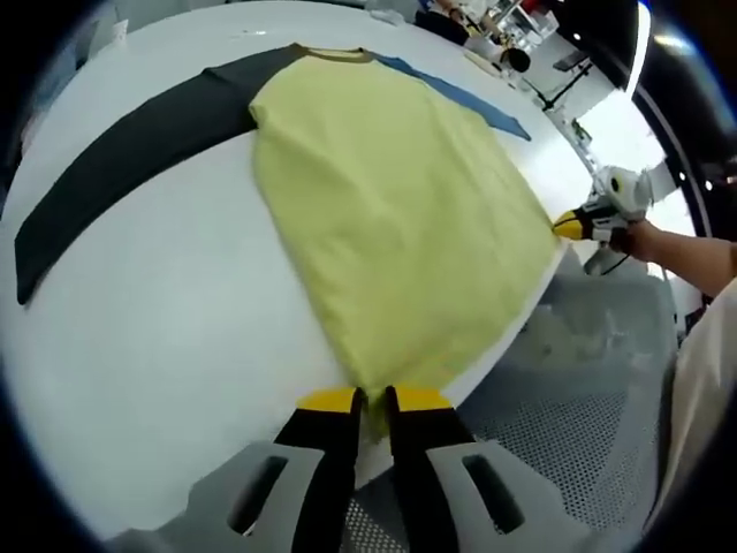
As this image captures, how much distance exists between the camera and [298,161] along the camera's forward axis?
14.7 centimetres

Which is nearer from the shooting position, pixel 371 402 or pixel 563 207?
pixel 371 402

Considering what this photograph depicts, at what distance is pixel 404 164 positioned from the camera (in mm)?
189

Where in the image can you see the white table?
[161, 346]

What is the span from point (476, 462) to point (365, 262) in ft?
0.382

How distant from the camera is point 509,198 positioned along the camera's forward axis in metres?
0.252

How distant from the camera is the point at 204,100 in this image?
0.137 meters

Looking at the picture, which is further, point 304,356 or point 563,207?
point 563,207

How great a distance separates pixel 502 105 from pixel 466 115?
0.383 m

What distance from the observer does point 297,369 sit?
11.3cm

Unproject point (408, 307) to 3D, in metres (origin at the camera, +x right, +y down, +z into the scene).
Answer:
(0.021, 0.019, 0.145)

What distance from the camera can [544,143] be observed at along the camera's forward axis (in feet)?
1.787

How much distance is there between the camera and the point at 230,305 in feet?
0.358

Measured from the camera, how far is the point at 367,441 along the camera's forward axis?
0.370ft

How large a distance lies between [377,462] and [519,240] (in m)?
0.246

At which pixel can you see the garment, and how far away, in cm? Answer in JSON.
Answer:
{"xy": [392, 207], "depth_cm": 16.5}

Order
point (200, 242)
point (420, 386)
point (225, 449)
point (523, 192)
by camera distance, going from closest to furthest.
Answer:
point (225, 449) → point (200, 242) → point (420, 386) → point (523, 192)

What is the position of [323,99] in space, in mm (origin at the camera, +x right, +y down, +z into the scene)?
(-48, -166, 183)

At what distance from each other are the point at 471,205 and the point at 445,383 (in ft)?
0.513
